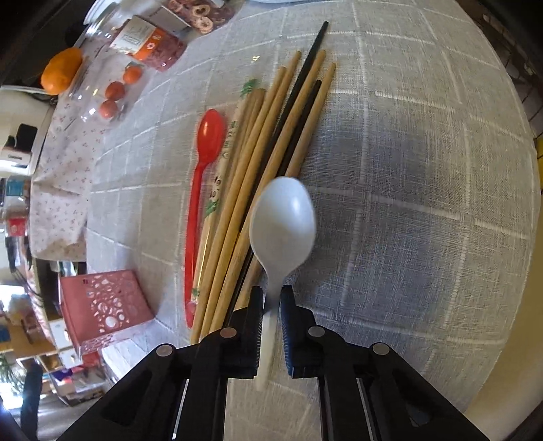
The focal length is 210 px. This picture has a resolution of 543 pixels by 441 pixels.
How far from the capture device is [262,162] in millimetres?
130

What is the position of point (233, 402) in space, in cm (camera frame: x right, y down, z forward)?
(-3.9, 16.1, 15.8)

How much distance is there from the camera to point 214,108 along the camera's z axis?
152 mm

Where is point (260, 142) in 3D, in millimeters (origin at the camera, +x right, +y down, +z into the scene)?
(-8, -64, 129)

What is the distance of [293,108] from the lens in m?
0.118

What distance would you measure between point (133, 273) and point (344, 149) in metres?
0.250

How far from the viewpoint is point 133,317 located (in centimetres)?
17.5

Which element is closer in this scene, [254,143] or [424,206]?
[424,206]

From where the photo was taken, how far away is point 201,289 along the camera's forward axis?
15.2 centimetres

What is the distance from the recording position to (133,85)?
0.230m

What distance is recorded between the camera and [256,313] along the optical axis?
9.4cm

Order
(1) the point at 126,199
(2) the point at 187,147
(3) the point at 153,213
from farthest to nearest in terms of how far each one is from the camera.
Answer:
1. (1) the point at 126,199
2. (3) the point at 153,213
3. (2) the point at 187,147

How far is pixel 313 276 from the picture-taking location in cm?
12.4

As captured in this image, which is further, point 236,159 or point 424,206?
point 236,159

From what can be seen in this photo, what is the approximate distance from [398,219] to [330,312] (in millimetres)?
68

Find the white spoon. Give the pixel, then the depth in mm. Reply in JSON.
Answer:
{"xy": [283, 219], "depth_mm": 111}

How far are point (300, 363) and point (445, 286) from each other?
3.76 inches

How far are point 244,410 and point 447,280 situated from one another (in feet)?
0.671

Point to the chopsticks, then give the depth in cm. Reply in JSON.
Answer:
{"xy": [257, 162], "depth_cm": 13.0}
